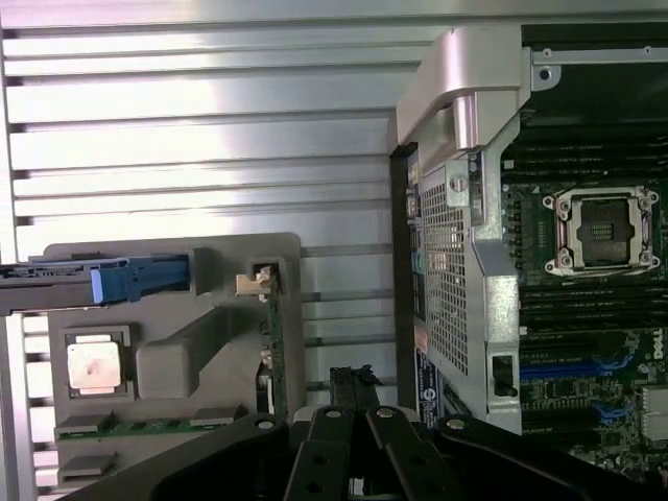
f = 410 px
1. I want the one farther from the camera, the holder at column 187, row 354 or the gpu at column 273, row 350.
the gpu
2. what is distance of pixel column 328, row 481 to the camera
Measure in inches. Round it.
about 3in
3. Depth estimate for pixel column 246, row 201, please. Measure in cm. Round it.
about 36cm
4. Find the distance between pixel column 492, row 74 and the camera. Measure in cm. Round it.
about 19cm
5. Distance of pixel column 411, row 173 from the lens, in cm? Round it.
about 33cm
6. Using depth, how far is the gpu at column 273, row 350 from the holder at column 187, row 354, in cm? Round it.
about 8cm
